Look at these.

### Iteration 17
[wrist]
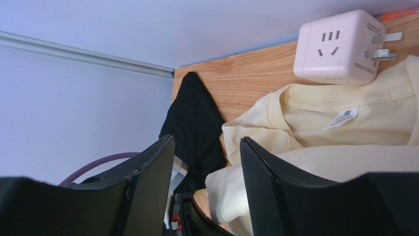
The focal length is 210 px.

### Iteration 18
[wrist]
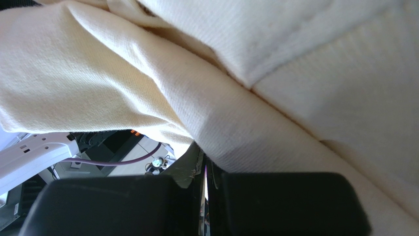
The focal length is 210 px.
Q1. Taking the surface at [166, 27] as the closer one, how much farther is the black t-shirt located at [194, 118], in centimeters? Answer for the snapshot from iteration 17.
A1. ~12.9 centimetres

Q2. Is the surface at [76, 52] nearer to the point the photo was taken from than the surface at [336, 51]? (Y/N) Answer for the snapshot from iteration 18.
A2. N

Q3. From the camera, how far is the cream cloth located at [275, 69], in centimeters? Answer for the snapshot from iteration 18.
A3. ~8.9 centimetres

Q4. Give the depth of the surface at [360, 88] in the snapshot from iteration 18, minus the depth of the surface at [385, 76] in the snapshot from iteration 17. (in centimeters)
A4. -12.1 centimetres

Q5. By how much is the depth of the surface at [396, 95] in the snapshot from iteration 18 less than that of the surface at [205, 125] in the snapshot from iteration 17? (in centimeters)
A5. 37.8 centimetres

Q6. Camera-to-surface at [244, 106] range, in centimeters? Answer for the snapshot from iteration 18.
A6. ~9.1 centimetres

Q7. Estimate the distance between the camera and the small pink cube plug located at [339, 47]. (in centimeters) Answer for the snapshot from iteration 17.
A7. ~18.2 centimetres

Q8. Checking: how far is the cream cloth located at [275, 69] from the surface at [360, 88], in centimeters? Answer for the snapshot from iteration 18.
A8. ~3.2 centimetres

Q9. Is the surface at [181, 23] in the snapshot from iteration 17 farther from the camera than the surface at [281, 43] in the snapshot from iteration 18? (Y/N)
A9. Y

